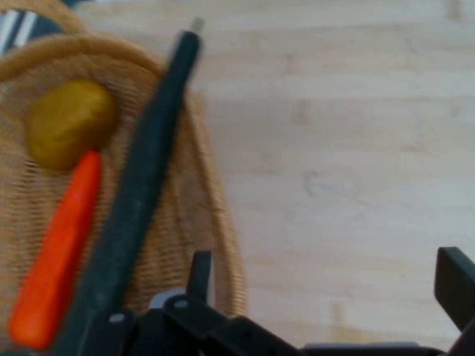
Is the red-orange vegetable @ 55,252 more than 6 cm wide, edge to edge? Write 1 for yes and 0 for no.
0
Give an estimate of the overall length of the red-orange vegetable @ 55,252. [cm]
Around 17.2 cm
